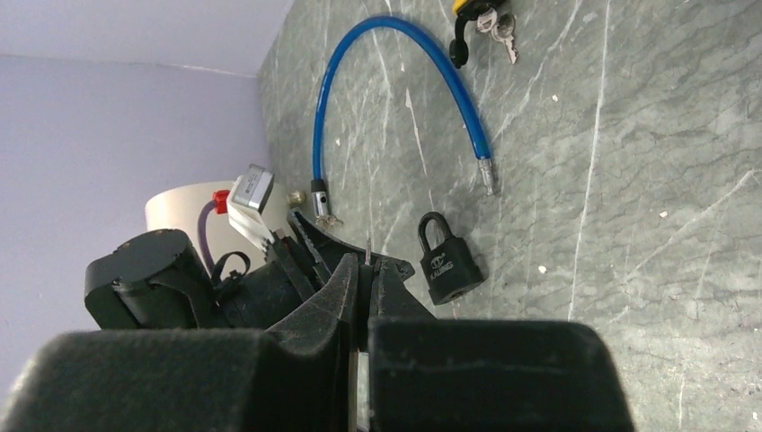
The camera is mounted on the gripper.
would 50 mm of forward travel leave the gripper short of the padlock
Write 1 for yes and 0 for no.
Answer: 1
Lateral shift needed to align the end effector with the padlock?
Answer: 64 mm to the right or so.
